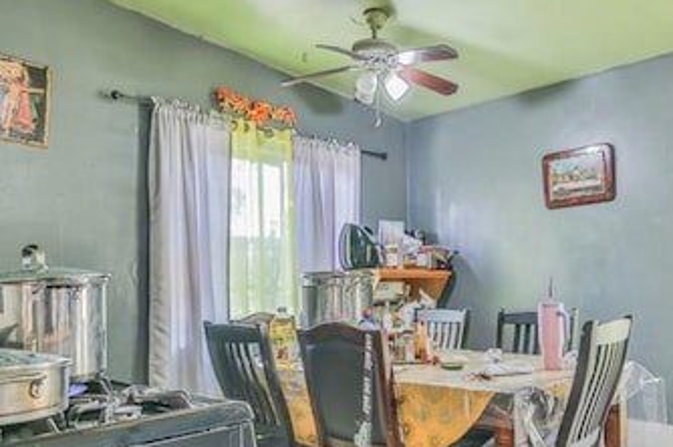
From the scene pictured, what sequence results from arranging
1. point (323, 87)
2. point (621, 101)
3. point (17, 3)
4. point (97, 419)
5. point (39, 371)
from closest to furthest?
point (39, 371) < point (97, 419) < point (17, 3) < point (621, 101) < point (323, 87)

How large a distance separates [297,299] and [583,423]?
6.93 ft

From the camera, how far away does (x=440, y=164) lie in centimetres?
438

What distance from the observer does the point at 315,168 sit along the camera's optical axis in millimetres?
3847

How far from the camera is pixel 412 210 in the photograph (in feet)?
14.9

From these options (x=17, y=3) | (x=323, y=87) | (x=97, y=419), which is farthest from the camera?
(x=323, y=87)

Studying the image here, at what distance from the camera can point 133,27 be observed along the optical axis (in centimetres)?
317

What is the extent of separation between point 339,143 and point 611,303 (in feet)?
6.85

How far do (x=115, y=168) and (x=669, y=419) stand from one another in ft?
10.7

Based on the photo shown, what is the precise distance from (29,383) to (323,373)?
126cm

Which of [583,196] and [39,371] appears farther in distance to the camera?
[583,196]

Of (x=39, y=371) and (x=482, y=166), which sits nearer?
(x=39, y=371)

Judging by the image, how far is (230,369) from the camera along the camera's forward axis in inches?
93.5

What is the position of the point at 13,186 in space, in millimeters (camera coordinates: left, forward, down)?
(1325, 2714, -135)

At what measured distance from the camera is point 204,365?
3.12m

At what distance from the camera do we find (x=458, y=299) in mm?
4154

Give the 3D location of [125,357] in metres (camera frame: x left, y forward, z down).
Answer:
(1.00, 2.95, 0.67)

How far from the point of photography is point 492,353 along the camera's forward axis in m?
2.43

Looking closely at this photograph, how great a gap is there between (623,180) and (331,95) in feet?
6.61

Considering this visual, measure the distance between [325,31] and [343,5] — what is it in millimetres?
314

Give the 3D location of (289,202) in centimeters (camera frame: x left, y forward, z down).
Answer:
(26, 363, -11)

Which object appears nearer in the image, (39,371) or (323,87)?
(39,371)

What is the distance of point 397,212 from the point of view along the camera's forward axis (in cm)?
447
